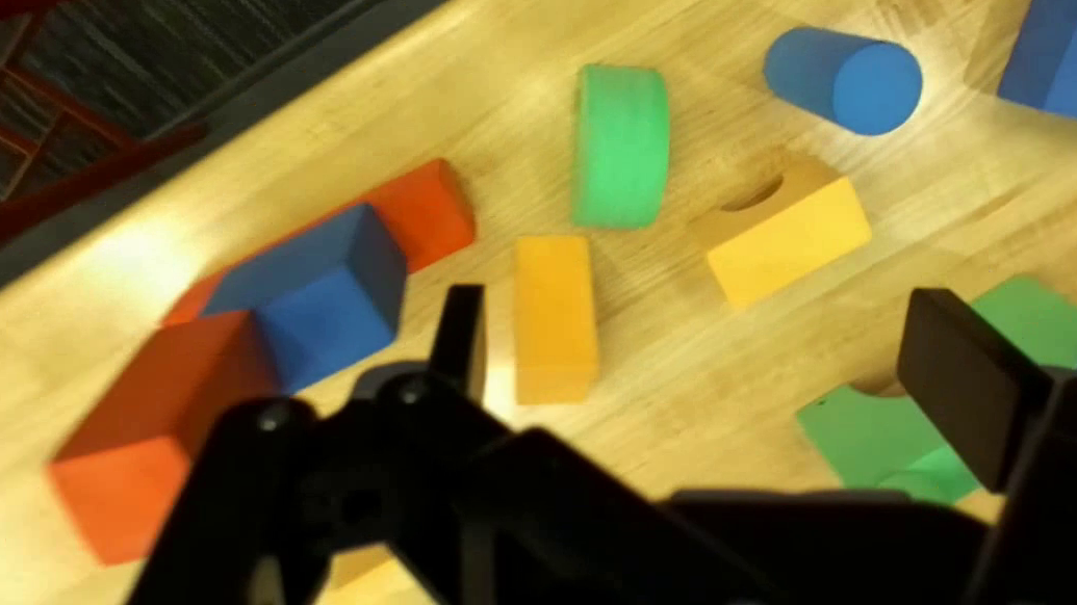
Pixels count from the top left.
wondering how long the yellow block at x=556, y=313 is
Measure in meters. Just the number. 0.090
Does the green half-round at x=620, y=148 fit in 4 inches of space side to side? yes
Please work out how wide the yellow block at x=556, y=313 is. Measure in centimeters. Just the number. 4.1
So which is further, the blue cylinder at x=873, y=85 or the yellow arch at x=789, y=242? yellow arch
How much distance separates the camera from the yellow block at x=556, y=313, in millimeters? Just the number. 374
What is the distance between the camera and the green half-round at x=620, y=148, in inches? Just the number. 13.4
